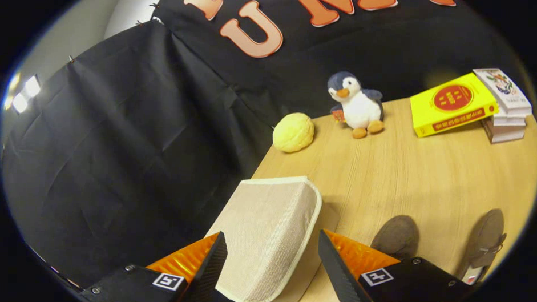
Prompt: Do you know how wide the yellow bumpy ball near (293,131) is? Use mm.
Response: 159 millimetres.

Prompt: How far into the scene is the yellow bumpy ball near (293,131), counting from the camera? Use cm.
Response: 67.1 centimetres.

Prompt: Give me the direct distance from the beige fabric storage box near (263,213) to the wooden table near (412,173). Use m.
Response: 0.353 metres.

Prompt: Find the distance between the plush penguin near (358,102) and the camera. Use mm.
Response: 519 millimetres.

